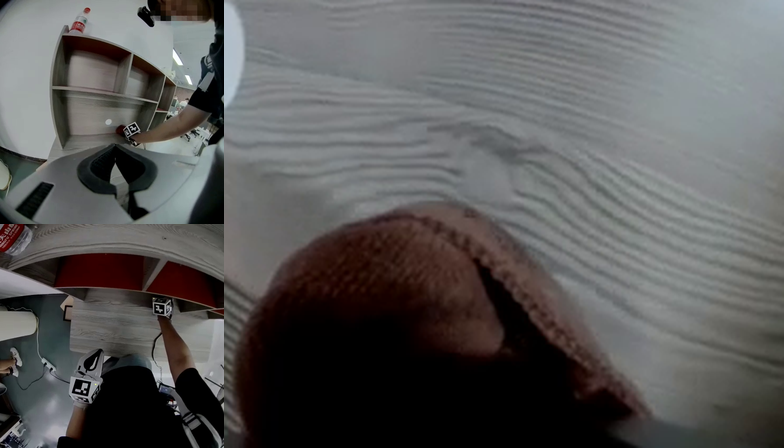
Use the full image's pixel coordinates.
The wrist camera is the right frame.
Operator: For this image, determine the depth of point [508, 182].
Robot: 0.090m
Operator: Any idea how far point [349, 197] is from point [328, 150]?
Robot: 0.018m
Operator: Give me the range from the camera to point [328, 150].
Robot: 0.098m
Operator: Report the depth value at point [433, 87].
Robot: 0.085m
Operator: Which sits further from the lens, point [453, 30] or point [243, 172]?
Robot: point [243, 172]
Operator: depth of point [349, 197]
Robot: 0.102m
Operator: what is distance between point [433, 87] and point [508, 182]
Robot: 0.034m
